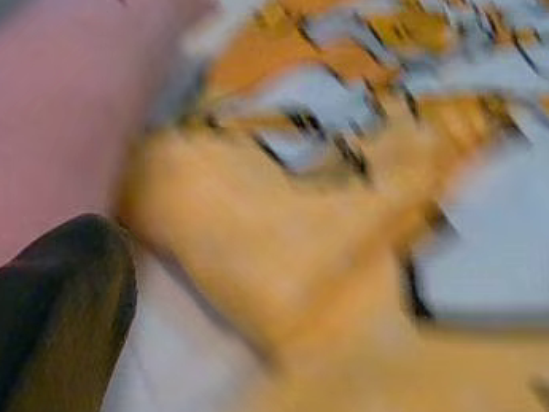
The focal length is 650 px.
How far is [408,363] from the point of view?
0.20 meters

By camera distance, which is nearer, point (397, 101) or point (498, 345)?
point (498, 345)

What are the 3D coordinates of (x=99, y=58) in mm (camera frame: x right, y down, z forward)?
(-84, -71, 312)

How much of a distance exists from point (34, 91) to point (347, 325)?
0.16 metres

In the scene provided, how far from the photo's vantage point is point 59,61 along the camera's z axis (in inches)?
11.42

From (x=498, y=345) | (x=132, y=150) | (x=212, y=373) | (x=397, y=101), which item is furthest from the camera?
(x=397, y=101)

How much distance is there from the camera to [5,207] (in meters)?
0.23

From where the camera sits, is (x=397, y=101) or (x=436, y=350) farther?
(x=397, y=101)

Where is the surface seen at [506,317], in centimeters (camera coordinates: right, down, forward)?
(7.4, 3.6, 20.7)

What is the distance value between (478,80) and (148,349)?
34.6 cm

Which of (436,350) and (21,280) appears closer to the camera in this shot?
(21,280)

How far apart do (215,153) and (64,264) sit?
0.25m

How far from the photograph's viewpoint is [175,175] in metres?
0.32

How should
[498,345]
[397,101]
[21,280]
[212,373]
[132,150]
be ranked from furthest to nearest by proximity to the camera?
[397,101] > [132,150] > [212,373] > [498,345] > [21,280]

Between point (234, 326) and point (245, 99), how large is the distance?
0.22 m

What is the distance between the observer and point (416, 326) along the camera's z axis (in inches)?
8.17

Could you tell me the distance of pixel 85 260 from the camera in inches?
3.32

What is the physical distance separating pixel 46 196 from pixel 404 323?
139 mm

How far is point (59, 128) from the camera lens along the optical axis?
0.27 m

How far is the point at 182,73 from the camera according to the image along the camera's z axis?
51.7 cm

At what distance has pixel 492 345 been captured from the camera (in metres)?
0.20

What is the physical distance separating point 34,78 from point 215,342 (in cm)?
13.5

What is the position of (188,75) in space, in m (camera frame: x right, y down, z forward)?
(-0.068, -0.102, 0.510)
